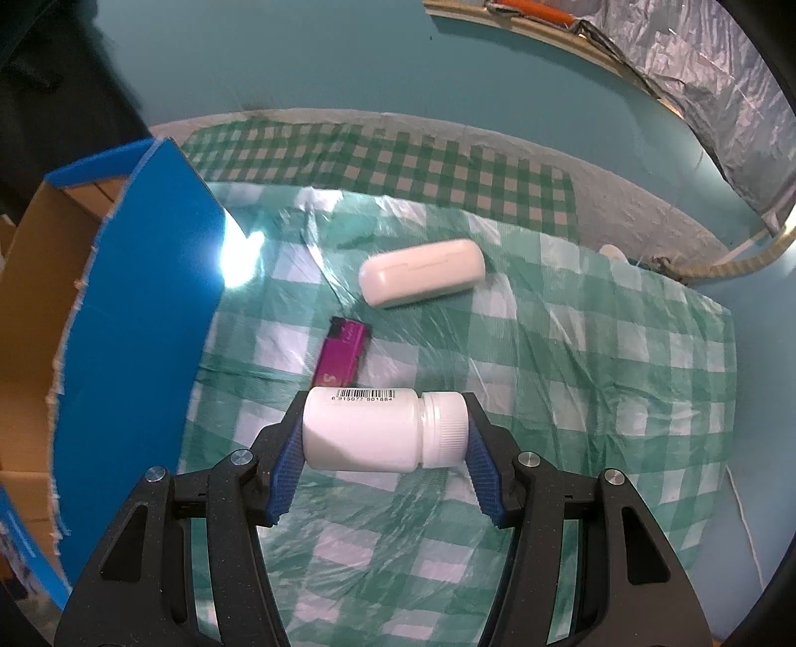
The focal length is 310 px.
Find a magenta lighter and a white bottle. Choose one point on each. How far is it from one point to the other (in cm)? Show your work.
Magenta lighter: pixel (344, 351), depth ≈ 17.4 cm
White bottle: pixel (368, 431), depth ≈ 10.0 cm
Offset across the image ≈ 2.7 cm
Depth offset = 17.4 - 10.0 = 7.4 cm
Total distance = √(offset across the image² + depth offset²) = √(2.7² + 7.4²) = 7.9 cm
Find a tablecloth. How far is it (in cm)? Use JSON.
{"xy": [572, 359], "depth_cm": 17.7}
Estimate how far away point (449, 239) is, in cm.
20.2
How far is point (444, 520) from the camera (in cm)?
15.3
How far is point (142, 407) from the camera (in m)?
0.126
